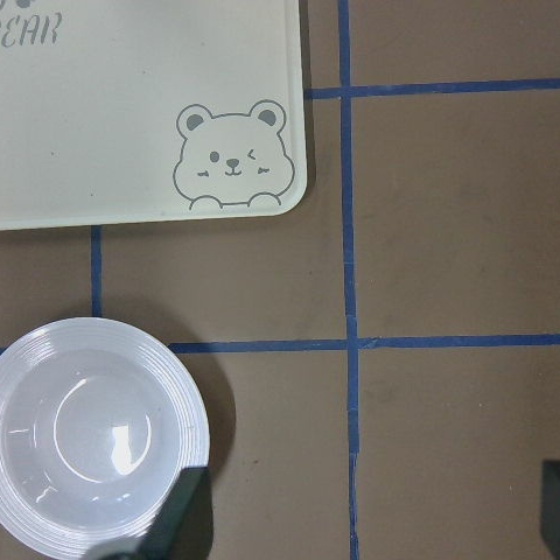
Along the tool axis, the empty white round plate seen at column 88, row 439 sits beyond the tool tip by 35 centimetres.
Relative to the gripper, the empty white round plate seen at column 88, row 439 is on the left.
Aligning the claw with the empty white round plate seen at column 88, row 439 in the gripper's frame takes 25 centimetres to the left and 13 centimetres down.
